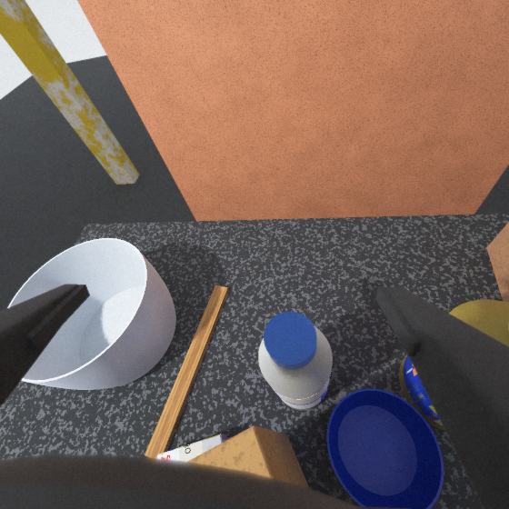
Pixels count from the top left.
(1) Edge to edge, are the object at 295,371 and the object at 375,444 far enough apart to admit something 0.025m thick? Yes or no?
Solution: no
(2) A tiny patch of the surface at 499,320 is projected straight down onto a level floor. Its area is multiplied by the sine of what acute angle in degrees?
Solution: 37
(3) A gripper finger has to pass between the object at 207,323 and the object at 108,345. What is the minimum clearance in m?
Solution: 0.025
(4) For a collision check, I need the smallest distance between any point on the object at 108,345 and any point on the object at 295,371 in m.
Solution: 0.112
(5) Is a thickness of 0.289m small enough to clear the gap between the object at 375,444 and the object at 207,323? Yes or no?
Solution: no
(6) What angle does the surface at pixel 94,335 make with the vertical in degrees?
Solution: 90
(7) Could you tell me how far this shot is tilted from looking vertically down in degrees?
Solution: 37
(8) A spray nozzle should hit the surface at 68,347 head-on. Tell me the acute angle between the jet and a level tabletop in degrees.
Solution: 14
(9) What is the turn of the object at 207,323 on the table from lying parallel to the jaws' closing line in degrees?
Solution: 74
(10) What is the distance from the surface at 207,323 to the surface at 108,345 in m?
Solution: 0.122
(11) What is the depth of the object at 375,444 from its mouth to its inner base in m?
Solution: 0.024
